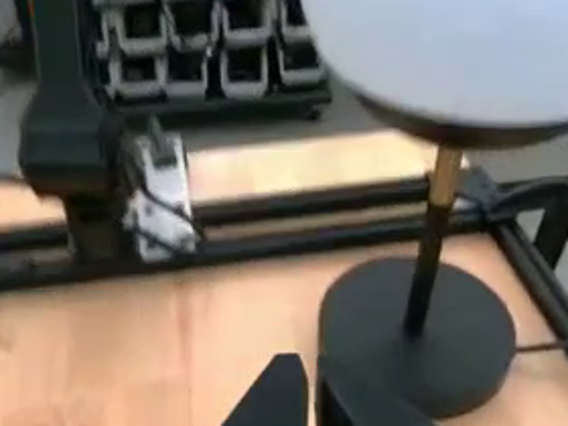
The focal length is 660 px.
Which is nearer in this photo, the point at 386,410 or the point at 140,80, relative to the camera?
the point at 386,410

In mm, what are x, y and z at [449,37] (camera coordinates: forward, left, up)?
(295, -71, 75)

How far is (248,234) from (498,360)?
0.811 ft

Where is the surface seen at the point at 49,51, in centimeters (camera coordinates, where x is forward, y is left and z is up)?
(49.0, 17.6, 12.0)

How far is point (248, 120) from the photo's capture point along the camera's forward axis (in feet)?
7.512

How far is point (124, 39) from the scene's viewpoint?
2.088 meters

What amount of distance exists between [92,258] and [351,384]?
522 mm

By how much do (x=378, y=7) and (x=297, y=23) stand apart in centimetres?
194.4

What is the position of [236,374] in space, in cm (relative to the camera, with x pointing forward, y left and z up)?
(50.7, 3.8, -12.8)

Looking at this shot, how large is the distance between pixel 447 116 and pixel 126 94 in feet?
6.550

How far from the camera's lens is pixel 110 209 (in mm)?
558

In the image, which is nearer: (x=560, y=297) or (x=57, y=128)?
(x=57, y=128)

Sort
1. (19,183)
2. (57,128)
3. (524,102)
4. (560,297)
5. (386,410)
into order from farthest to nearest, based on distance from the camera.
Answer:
1. (19,183)
2. (560,297)
3. (57,128)
4. (524,102)
5. (386,410)

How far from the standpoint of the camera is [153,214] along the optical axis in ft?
1.983

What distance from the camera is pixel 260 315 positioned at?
1.821 ft

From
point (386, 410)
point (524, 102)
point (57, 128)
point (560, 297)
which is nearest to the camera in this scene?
point (386, 410)

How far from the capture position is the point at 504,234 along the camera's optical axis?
616 mm

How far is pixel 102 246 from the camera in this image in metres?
0.573

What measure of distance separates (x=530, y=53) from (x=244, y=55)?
1.975 metres

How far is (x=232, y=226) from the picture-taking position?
63.1cm

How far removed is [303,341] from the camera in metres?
0.534

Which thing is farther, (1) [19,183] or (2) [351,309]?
(1) [19,183]

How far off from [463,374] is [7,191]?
494mm
